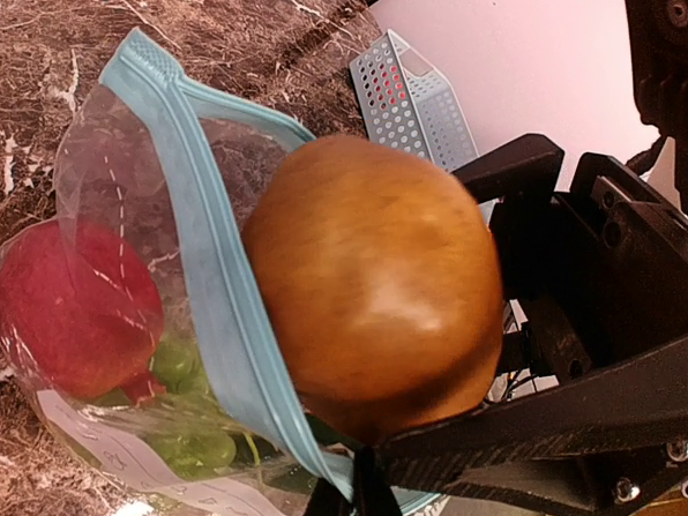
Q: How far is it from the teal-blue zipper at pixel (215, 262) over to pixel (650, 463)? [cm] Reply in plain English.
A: distance from the teal-blue zipper at pixel (215, 262) to pixel (650, 463) is roughly 10.7 cm
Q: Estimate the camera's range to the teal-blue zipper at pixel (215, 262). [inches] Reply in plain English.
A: Along the camera's viewing axis, the teal-blue zipper at pixel (215, 262) is 2.8 in out.
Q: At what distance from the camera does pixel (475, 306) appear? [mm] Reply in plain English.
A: Pixel (475, 306) sits 82 mm from the camera.
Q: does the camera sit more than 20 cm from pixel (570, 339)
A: no
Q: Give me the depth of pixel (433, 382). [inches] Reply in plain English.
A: Relative to the camera, pixel (433, 382) sits at a depth of 3.2 in.
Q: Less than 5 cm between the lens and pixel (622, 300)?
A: no
